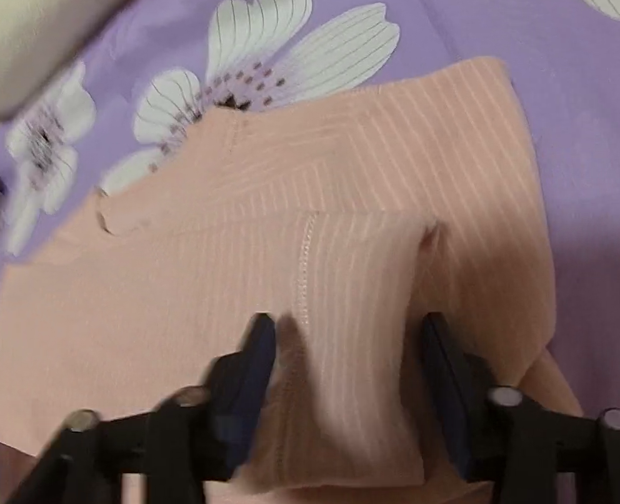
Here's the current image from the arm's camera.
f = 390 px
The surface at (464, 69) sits 12.2 centimeters from the camera.
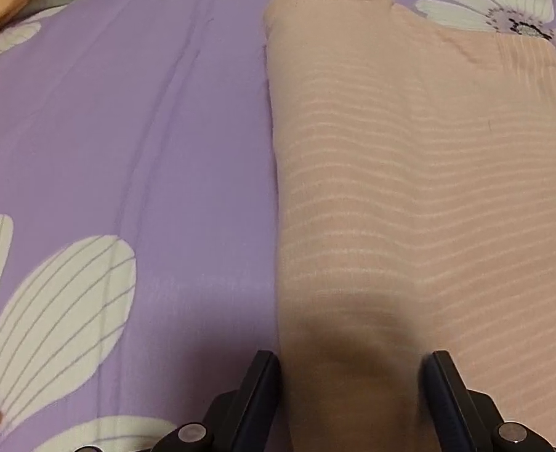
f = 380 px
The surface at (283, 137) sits 13.6 centimeters from the camera.
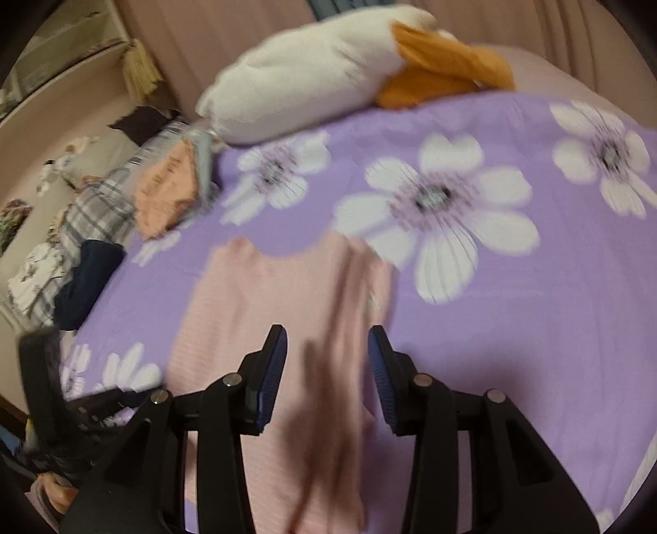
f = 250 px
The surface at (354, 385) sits 14.7 centimeters from the camera.
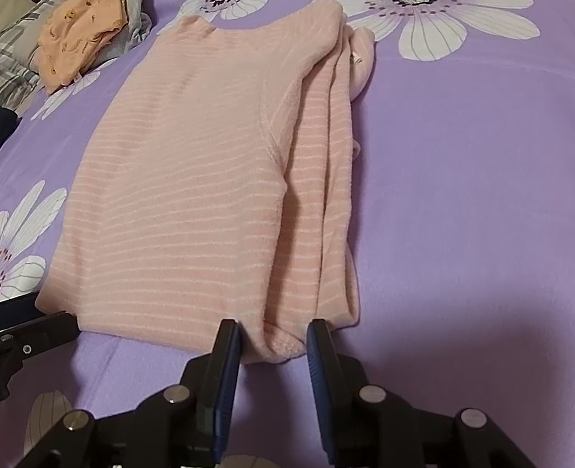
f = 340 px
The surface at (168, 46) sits 23.6 centimeters from the camera.
